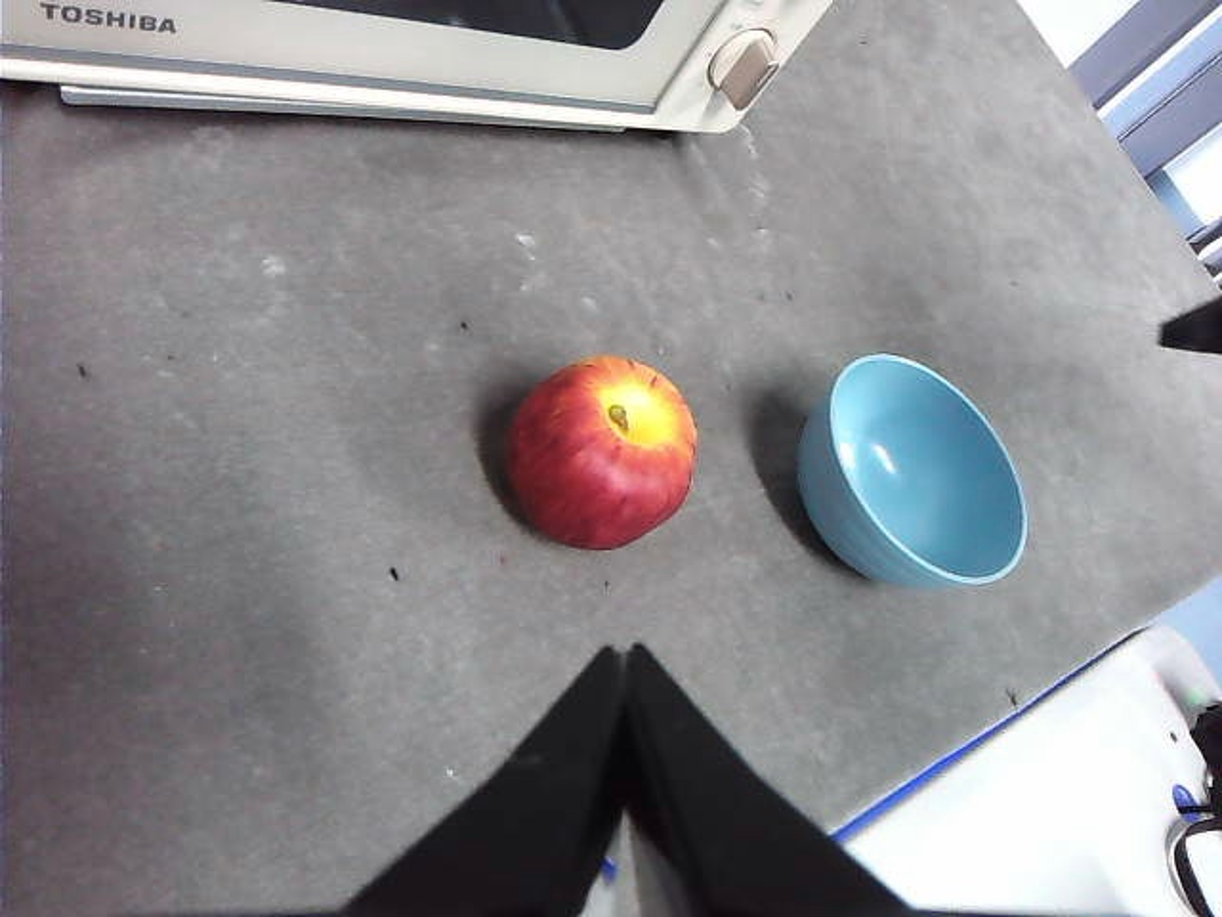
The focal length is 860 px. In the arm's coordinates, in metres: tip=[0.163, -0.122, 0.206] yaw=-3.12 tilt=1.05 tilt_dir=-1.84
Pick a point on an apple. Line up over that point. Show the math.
Apple: pixel (600, 455)
Spot straight below the gripper: (346, 893)
Offset right in the picture ≈ 0.053 m
Offset up in the picture ≈ 0.138 m
Picture right, in the arm's axes = (cos(yaw), sin(yaw)) = (cos(-3.12), sin(-3.12)) = (-1.000, -0.022)
Picture up, in the arm's axes = (-sin(yaw), cos(yaw)) = (0.022, -1.000)
Move = offset right · picture right + offset up · picture up = 0.053 · (-1.000, -0.022) + 0.138 · (0.022, -1.000) = (-0.050, -0.139) m
Target = tip + move = (0.163, -0.122) + (-0.050, -0.139) = (0.113, -0.261) m
Length of the move = √((-0.050)² + (-0.139)²) = 0.148 m
Lined up before the move (within 0.02 m)? 0.148 ≥ 0.02, so no
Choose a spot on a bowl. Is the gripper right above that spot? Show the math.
Bowl: pixel (913, 469)
Spot straight below the gripper: (346, 893)
Offset right in the picture ≈ 0.260 m
Offset up in the picture ≈ 0.223 m
Picture right, in the arm's axes = (cos(yaw), sin(yaw)) = (cos(-3.12), sin(-3.12)) = (-1.000, -0.022)
Picture up, in the arm's axes = (-sin(yaw), cos(yaw)) = (0.022, -1.000)
Move = offset right · picture right + offset up · picture up = 0.260 · (-1.000, -0.022) + 0.223 · (0.022, -1.000) = (-0.255, -0.229) m
Target = tip + move = (0.163, -0.122) + (-0.255, -0.229) = (-0.092, -0.351) m
Length of the move = √((-0.255)² + (-0.229)²) = 0.343 m
Lined up (within 0.02 m)? 0.343 ≥ 0.02, so no
